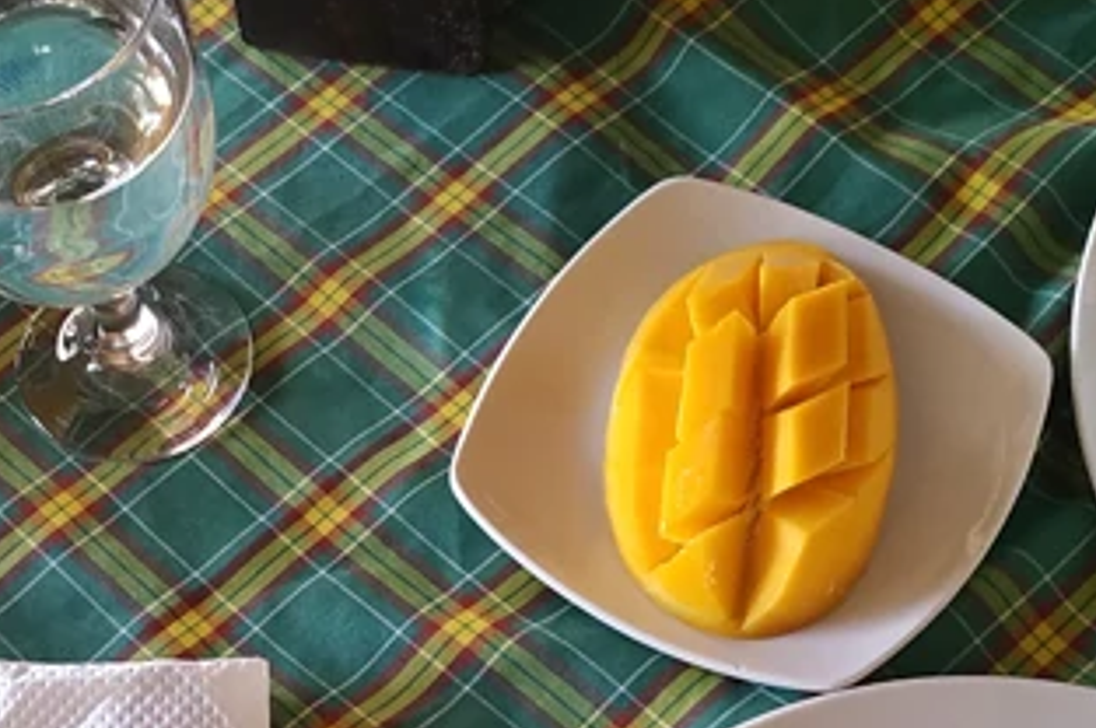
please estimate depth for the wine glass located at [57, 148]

58.5 centimeters.

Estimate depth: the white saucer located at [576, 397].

60.4 centimeters.

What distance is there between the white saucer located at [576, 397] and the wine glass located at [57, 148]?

14.1 centimeters.

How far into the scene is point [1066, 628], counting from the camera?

57.6 centimeters.

